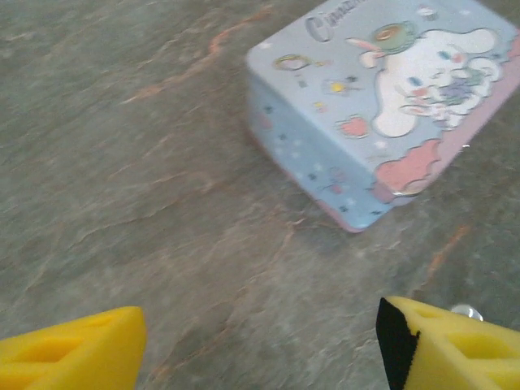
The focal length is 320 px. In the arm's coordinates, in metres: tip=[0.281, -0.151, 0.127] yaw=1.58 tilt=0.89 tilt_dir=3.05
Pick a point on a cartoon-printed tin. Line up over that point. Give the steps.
Cartoon-printed tin: at (369, 97)
Spot straight below the gripper: (238, 329)
Gap right in the image ~ 0.070 m
Gap up in the image ~ 0.121 m
Image right, in the arm's axes = (cos(yaw), sin(yaw)) = (cos(1.58), sin(1.58)) = (-0.009, 1.000)
Image up, in the arm's axes = (-sin(yaw), cos(yaw)) = (-1.000, -0.009)
Move = gap right * image right + gap up * image up = 0.070 * (-0.009, 1.000) + 0.121 * (-1.000, -0.009) = (-0.122, 0.069) m
New position = tip + move = (0.281, -0.151) + (-0.122, 0.069) = (0.159, -0.082) m
Distance to move = sqrt((-0.122)**2 + 0.069**2) = 0.140 m
Lined up to begin with (within 0.02 m)? 0.140 >= 0.02, so no
